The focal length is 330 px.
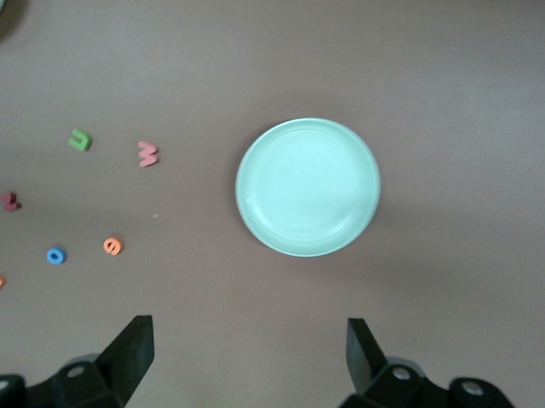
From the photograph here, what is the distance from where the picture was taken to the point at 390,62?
44.3 cm

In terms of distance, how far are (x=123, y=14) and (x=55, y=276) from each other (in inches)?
16.11

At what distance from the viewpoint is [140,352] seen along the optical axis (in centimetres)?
13.6

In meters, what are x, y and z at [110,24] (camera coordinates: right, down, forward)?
(-0.218, -0.241, 0.433)

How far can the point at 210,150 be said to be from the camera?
473mm

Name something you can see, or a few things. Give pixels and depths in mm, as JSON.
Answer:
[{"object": "green plate", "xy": [309, 187], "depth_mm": 479}]

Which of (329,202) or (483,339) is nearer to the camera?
(329,202)

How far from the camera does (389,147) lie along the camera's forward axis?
1.543 ft

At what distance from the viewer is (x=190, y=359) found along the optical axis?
56.1cm

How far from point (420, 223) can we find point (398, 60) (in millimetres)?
237

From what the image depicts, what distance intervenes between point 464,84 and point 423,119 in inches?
2.75

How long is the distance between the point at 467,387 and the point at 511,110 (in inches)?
19.32

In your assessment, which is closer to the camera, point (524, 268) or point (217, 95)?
point (217, 95)

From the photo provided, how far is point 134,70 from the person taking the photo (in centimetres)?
44.7

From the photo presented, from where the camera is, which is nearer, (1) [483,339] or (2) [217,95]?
(2) [217,95]

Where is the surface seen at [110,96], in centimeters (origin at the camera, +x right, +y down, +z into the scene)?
(-22.9, -15.2, 45.5)

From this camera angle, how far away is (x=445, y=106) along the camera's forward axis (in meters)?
0.456

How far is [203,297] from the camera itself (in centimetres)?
53.1
